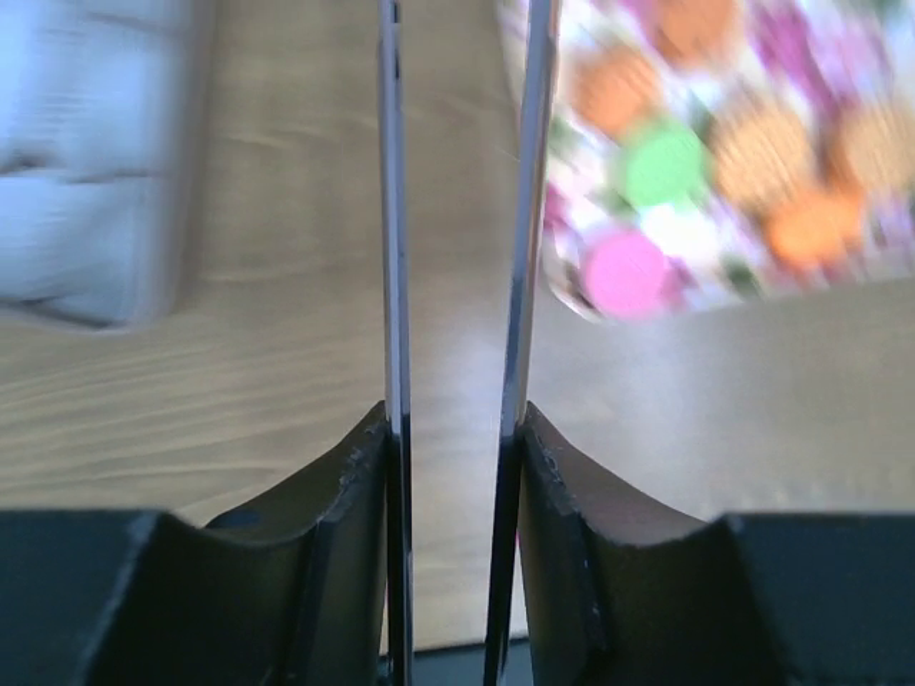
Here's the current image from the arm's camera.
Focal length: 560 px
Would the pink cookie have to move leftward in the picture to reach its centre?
yes
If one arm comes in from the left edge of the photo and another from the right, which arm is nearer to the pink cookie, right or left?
right
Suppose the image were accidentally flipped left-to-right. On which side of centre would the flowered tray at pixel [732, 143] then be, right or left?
left
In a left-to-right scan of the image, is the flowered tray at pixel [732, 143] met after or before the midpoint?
after
